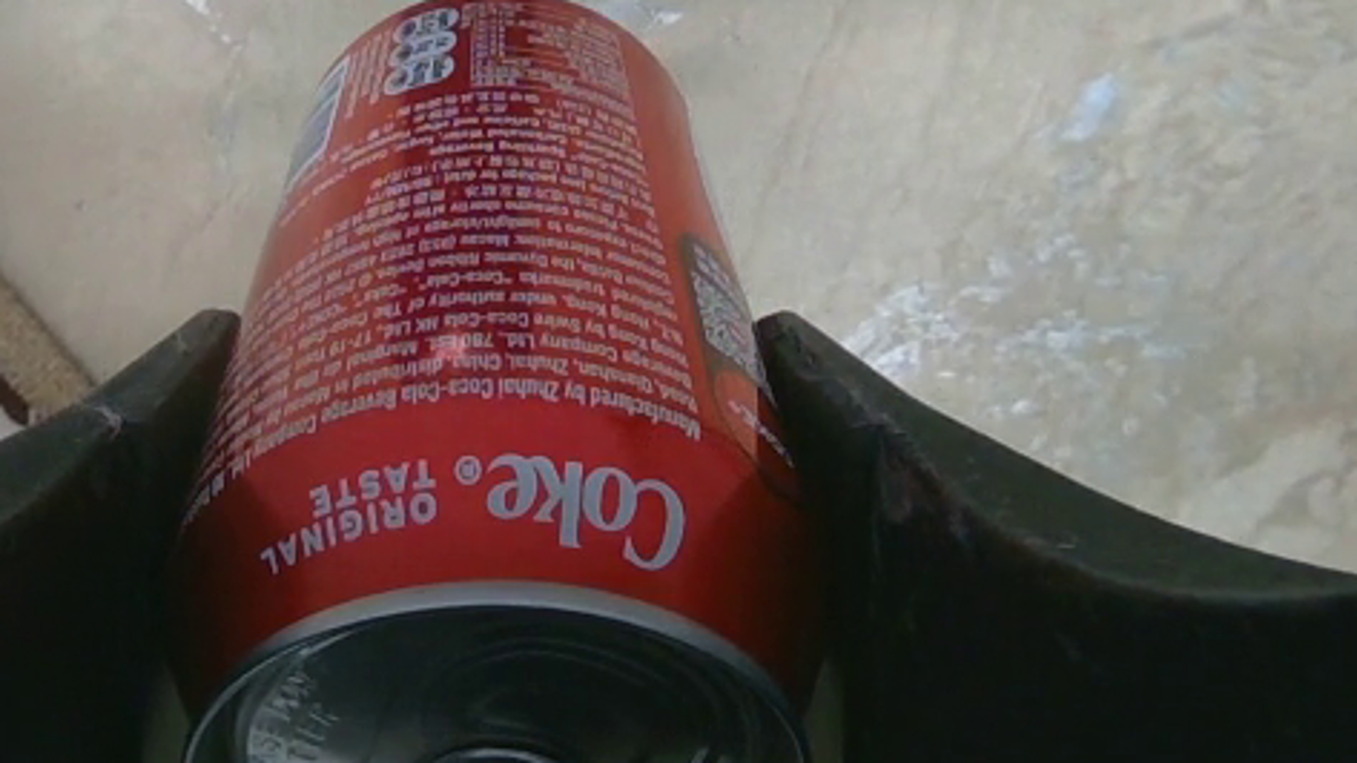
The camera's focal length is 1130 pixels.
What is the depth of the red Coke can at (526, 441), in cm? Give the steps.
Physical size ≈ 5.7 cm
Edges: (210, 441), (784, 441)
Size in pixels = 784 − 210 = 574 px
Depth = focal length × physical size / size in pixels = 1130 × 5.7 / 574 = 11.2 cm
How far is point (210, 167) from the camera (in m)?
0.248
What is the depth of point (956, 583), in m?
0.080
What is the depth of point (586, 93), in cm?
14.0
